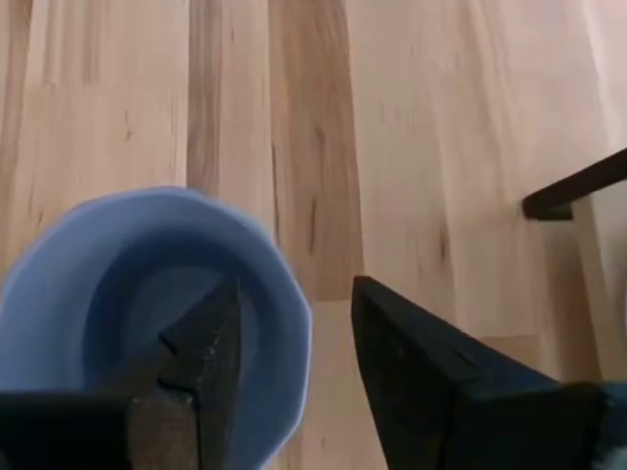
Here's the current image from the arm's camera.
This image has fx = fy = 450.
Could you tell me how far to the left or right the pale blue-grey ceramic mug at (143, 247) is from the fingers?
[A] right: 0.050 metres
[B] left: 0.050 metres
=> [B]
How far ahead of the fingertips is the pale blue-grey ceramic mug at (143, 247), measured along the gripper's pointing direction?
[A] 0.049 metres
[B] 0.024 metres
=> [A]
